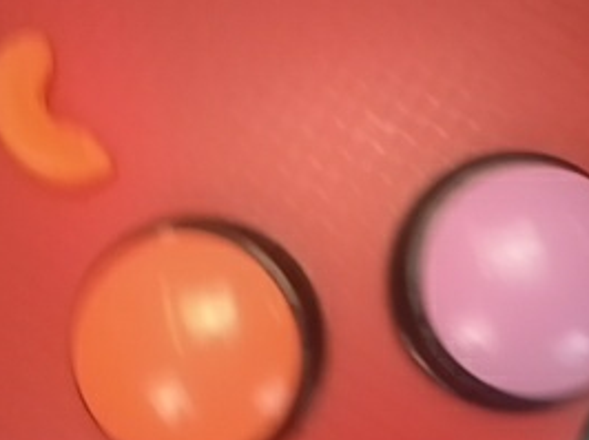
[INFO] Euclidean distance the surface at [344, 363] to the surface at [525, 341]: 62mm
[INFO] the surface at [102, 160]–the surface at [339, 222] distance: 86mm
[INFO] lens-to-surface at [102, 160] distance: 258mm
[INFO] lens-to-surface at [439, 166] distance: 258mm
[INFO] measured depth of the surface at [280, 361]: 227mm
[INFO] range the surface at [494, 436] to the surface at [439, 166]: 96mm
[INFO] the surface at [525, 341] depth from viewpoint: 225mm
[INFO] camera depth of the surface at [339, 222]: 257mm
